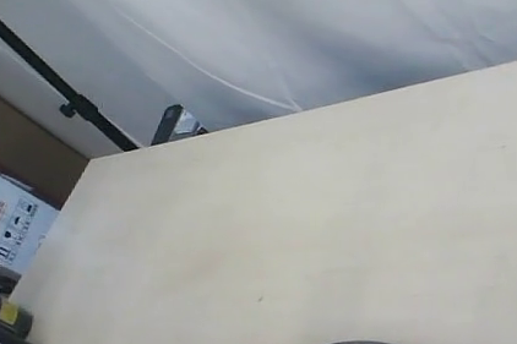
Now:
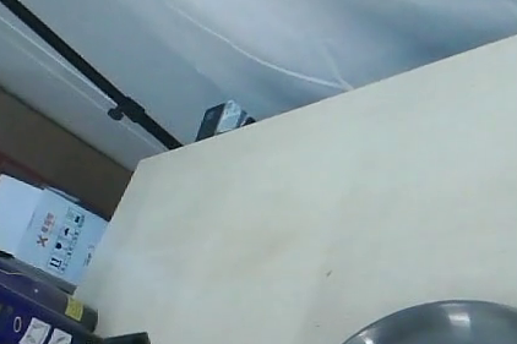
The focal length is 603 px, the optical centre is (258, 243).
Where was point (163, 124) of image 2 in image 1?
[117, 124]
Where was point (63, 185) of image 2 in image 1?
[17, 172]
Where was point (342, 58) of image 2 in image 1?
[293, 79]
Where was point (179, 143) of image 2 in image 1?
[133, 145]
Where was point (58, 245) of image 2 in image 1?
[7, 234]
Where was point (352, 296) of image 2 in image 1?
[278, 326]
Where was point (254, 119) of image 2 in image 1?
[205, 129]
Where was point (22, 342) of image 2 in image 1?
out of view
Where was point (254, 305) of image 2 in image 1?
[186, 325]
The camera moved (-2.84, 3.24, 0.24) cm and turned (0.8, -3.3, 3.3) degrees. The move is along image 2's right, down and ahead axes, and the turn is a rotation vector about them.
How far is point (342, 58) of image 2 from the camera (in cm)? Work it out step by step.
Same point in image 1: (293, 79)
Lens distortion: small
With the camera's turn undone = (293, 79) rotated by (-0.8, 3.3, -3.3) degrees = (318, 85)
Parallax in y = 85 - 58 = 27 px
Pixels from centre = 85 - 243 = -158 px
Depth = (focal length * move down - pixels from centre * move ahead) / parallax = (603 * 3.24 - (-158) * 0.24) / 27 = (1953.72 - (-37.92)) / 27 = 1991.64 / 27 = 73.8 cm
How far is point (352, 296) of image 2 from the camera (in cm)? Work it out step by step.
Same point in image 1: (278, 326)
Lens distortion: small
With the camera's turn undone = (278, 326) rotated by (-0.8, 3.3, -3.3) degrees = (318, 333)
Parallax in y = 333 - 296 = 37 px
Pixels from centre = 333 - 243 = 90 px
Depth = (focal length * move down - pixels from centre * move ahead) / parallax = (603 * 3.24 - 90 * 0.24) / 37 = (1953.72 - 21.6) / 37 = 1932.12 / 37 = 52.2 cm
